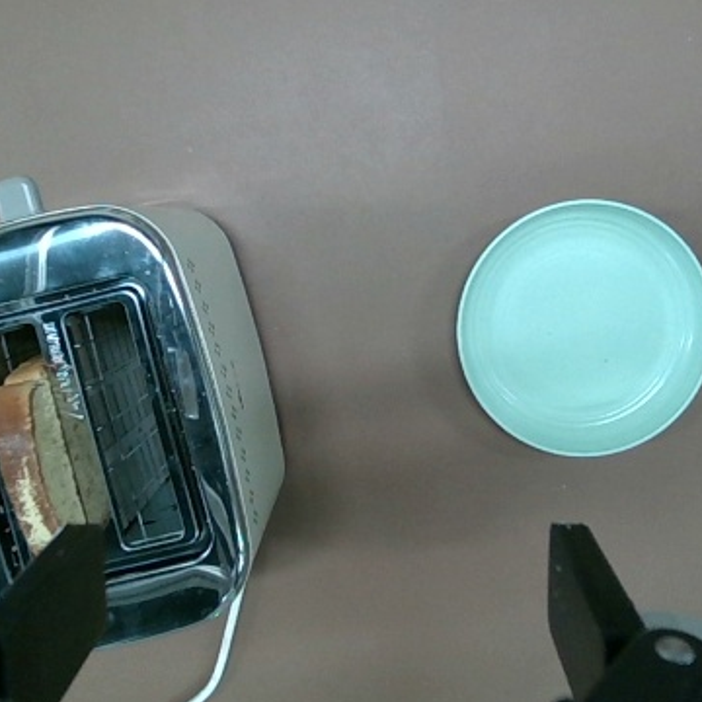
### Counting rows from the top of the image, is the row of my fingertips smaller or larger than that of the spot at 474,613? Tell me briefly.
The row number is smaller for the fingertips.

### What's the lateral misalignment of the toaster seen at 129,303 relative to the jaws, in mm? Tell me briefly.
It comes to 127 mm to the left.

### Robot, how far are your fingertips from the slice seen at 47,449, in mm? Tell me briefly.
282 mm from the fingertips.

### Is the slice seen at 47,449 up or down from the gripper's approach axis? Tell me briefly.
Move the gripper down.

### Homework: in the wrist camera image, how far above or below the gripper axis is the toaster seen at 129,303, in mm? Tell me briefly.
Approximately 13 mm up.

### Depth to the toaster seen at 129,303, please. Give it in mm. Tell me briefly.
418 mm from the camera.

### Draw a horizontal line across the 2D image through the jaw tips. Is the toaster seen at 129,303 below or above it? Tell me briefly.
The toaster seen at 129,303 appears above the jaw tips in the 2D image.

